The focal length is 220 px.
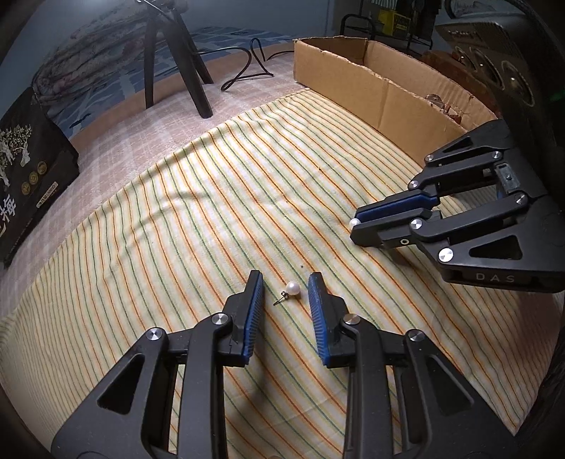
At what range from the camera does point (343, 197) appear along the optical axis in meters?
0.155

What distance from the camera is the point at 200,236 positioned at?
0.452 ft

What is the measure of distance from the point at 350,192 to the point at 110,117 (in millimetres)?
388

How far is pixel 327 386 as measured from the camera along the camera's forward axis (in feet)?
0.303

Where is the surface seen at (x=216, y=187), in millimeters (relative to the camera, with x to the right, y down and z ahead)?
(-51, -27, 158)

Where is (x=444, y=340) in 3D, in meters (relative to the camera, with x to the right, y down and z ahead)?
(0.108, 0.079, 0.100)

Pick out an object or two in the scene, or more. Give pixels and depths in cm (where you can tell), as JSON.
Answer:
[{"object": "small tripod", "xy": [177, 60], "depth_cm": 17.6}, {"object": "loose black cable", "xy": [251, 67]}, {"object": "torn brown cardboard box", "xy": [371, 71], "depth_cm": 15.2}, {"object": "blue patterned quilt", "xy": [118, 90]}]

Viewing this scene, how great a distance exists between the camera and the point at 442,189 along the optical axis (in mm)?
112

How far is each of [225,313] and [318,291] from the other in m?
0.045

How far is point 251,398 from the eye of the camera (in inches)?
3.48

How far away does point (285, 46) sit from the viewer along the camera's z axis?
0.386 m

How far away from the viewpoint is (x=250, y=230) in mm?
141

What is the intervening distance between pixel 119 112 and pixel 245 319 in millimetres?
387

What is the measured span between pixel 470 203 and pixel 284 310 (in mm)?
202

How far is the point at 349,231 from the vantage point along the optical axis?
0.462ft

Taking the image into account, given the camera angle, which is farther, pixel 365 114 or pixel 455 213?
pixel 365 114

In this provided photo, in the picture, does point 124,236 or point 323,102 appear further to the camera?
point 323,102

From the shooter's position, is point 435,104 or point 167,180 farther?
point 435,104
